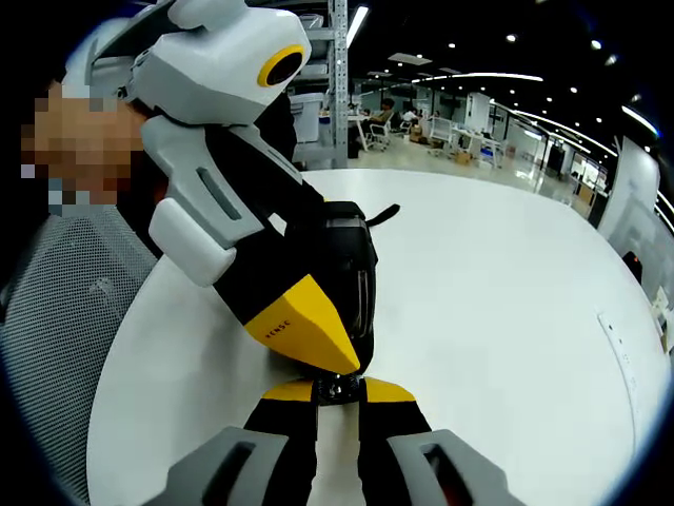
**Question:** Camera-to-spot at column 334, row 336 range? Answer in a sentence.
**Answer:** Looking through the camera, the spot at column 334, row 336 is about 3.2 in away.

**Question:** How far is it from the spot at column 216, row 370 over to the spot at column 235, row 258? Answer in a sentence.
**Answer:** Between the spot at column 216, row 370 and the spot at column 235, row 258, the distance is 4.4 in.

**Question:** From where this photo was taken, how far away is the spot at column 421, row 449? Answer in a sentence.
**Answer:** The scene depth at the spot at column 421, row 449 is 1.8 in.

